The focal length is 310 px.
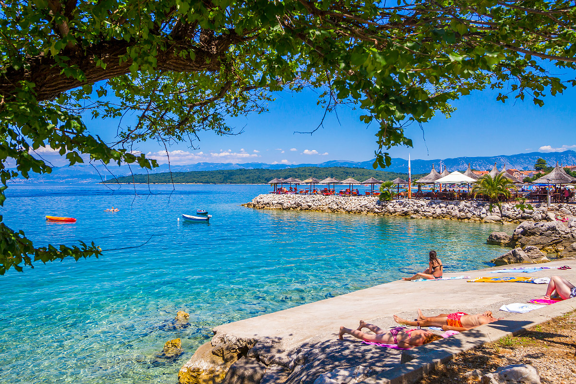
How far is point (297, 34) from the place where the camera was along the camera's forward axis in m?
2.43

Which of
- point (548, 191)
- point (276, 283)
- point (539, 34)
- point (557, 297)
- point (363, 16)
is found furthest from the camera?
point (548, 191)

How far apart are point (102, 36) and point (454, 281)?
9203mm

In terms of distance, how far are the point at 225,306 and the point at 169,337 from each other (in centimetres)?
198

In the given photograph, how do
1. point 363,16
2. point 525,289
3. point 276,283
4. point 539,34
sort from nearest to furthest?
1. point 539,34
2. point 363,16
3. point 525,289
4. point 276,283

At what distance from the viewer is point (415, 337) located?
4.02 m

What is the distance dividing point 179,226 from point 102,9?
2595 cm

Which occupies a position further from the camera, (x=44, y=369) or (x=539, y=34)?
(x=44, y=369)

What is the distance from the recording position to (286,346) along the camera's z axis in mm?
4844

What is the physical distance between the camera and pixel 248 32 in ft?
9.74

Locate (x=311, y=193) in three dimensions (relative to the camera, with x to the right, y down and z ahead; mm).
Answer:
(3416, 173, 45281)

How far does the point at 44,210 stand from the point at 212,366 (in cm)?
4746

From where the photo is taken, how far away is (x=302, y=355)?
14.4 feet

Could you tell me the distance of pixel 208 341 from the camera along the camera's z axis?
6.55m

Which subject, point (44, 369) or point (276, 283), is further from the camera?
point (276, 283)

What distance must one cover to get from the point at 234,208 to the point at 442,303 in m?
36.5

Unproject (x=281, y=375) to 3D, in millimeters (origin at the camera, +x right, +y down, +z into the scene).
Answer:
(-87, 2469, 4246)

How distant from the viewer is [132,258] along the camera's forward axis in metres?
15.1

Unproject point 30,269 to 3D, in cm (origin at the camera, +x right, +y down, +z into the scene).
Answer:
(-1077, 324, 1317)

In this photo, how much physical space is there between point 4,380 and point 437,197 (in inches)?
1284

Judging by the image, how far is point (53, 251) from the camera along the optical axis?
2537mm

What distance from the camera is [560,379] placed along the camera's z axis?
2818mm

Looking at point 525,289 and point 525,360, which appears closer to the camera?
point 525,360
